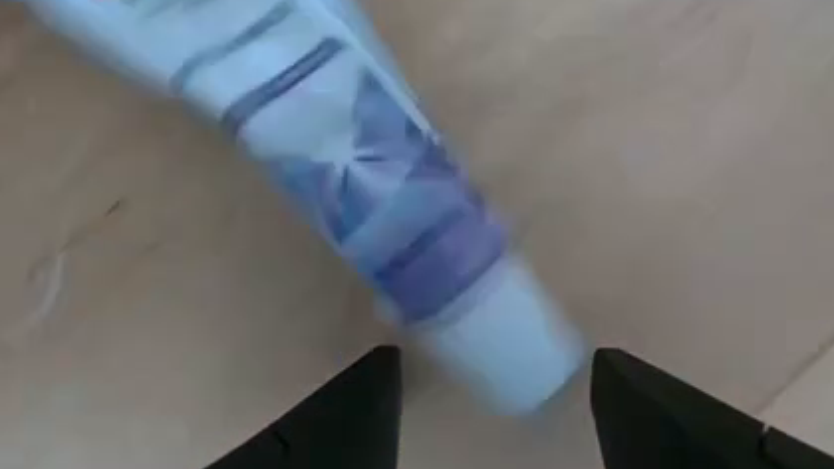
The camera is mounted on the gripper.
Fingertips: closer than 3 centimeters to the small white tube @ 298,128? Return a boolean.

False

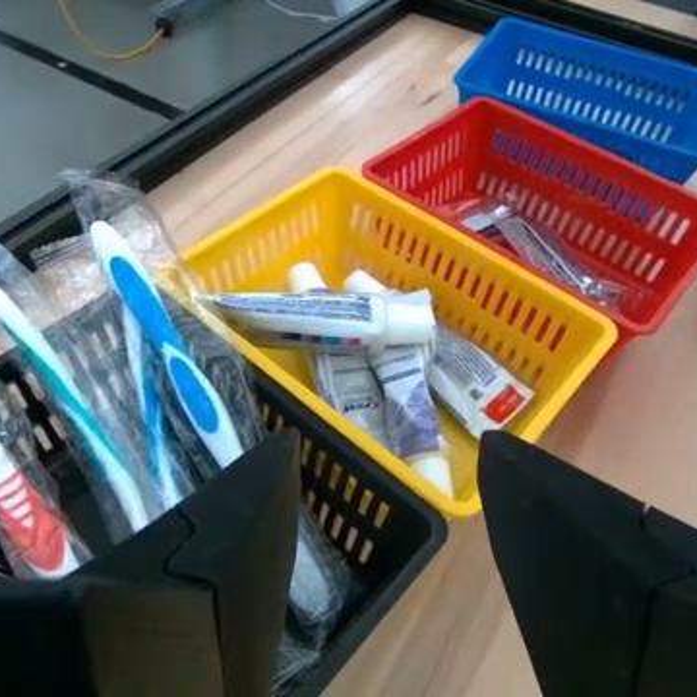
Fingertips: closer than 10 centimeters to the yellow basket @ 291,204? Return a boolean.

False

